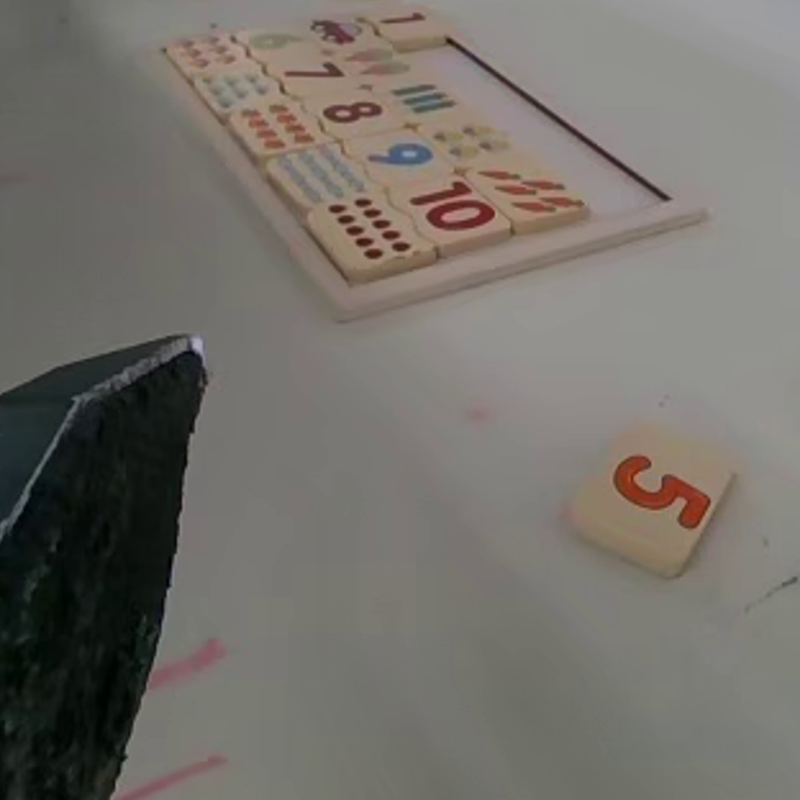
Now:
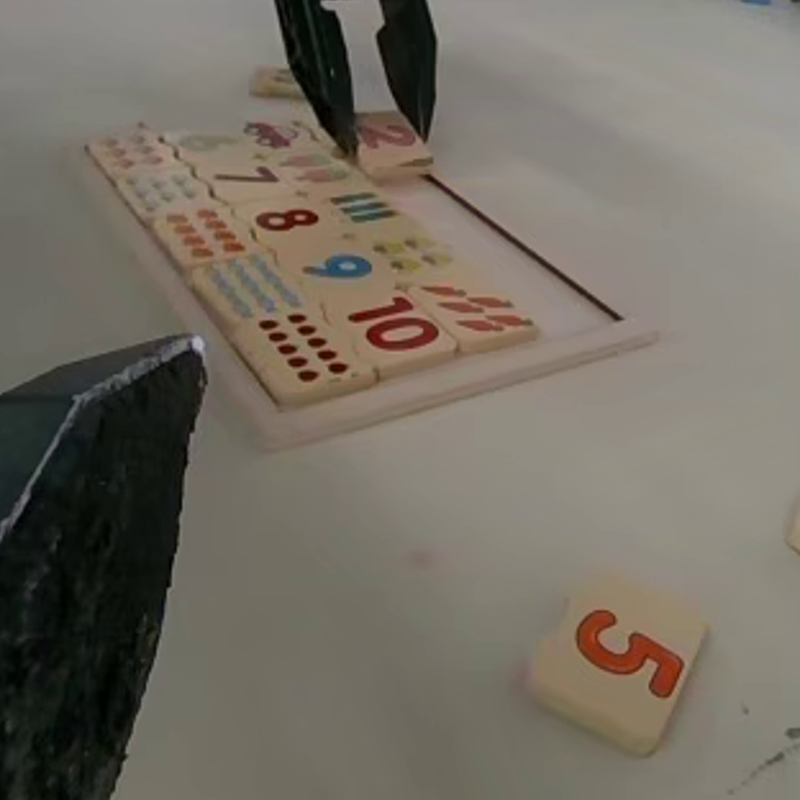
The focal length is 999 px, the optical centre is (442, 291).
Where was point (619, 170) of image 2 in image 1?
[673, 57]
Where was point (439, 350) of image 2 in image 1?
[495, 229]
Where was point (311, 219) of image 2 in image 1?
[375, 110]
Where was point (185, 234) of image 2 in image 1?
[259, 128]
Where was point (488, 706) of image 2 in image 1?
[535, 534]
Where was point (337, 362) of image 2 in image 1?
[400, 242]
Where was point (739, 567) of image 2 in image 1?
[768, 422]
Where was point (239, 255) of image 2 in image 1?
[309, 145]
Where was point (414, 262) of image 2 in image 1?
[472, 149]
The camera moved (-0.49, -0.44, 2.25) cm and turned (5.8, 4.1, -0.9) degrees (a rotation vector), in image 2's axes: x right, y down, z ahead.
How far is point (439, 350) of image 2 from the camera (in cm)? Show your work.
Same point in image 1: (495, 229)
Lens distortion: small
Corrected for the turn = (495, 229) rotated by (-5.8, -4.1, 0.9) degrees = (424, 331)
Shift in y = 331 - 350 = -19 px
Pixels from centre = 331 - 291 = 40 px
Depth = (focal length × move down - pixels from centre × move ahead) / shift = (999 × (-0.44) - 40 × 2.25) / (-19) = (-439.56 - 90) / (-19) = -529.56 / (-19) = 27.9 cm
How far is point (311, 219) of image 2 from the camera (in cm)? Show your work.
Same point in image 1: (375, 110)
Lens distortion: small
Corrected for the turn = (375, 110) rotated by (-5.8, -4.1, 0.9) degrees = (306, 210)
Shift in y = 210 - 219 = -9 px, too small to triangulate
Depth ≈ 34.7 cm
